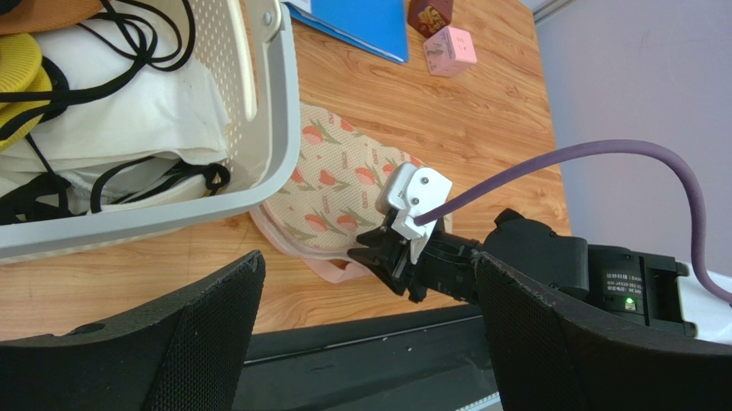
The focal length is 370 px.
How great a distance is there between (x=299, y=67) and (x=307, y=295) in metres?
0.29

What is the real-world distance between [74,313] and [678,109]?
3.219 feet

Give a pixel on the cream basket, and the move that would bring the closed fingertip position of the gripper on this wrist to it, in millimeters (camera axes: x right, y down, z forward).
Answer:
(279, 104), offset (-60, -89, 98)

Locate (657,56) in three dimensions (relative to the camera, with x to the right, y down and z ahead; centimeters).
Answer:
(57.9, -30.9, 74.1)

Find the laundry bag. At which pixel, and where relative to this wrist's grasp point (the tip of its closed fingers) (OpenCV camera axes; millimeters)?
(330, 185), offset (-47, -48, 295)

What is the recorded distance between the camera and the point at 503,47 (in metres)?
0.81

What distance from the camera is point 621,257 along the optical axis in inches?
11.41

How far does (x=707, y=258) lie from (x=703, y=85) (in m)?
0.32

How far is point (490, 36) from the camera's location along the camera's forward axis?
78.4cm

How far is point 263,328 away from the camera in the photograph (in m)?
0.39

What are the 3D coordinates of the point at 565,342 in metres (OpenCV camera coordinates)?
(0.042, 0.029, 0.079)

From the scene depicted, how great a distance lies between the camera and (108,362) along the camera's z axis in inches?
2.37

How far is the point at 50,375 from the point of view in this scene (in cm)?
5.1

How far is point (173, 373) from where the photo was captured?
0.08 m

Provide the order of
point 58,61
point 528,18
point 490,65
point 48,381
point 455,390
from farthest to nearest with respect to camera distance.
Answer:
point 528,18, point 490,65, point 455,390, point 58,61, point 48,381

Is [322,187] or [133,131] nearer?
[133,131]

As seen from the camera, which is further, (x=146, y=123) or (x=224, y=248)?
(x=224, y=248)

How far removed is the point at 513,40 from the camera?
2.756 feet

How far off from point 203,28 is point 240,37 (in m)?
0.06
